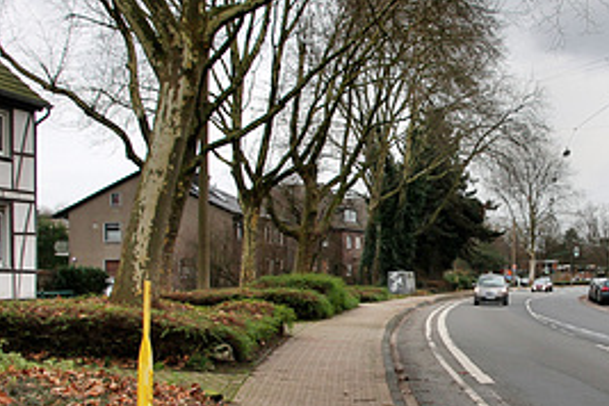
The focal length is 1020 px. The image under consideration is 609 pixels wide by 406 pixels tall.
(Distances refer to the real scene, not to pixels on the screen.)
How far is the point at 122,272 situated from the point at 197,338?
2.37 m

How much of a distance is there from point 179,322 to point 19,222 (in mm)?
13803

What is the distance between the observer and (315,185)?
35218mm

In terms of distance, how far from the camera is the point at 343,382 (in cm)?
1470

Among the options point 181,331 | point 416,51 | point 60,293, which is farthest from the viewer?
point 60,293

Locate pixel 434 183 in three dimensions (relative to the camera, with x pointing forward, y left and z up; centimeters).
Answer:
(6355, -818, 123)

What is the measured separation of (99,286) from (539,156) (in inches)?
1264

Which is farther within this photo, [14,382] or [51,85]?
[51,85]

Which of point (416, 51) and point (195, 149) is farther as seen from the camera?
point (416, 51)

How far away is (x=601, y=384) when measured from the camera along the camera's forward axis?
14557mm

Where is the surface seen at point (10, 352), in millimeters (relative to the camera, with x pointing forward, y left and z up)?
(14862, 4003, -2080)

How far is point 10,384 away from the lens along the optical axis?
1047cm

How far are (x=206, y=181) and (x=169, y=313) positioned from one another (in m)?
9.99

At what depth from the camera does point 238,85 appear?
28234 mm

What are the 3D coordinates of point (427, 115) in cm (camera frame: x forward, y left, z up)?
(4253, -518, 369)

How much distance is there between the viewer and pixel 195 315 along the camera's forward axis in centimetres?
1649

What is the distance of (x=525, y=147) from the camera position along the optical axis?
156ft

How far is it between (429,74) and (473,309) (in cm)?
1492

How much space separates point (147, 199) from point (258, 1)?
3977mm

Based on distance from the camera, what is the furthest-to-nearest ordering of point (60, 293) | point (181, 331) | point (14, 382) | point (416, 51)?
point (60, 293) → point (416, 51) → point (181, 331) → point (14, 382)

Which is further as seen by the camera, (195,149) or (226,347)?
(195,149)

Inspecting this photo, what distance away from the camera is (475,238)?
72.0 metres

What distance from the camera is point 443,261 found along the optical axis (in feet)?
229
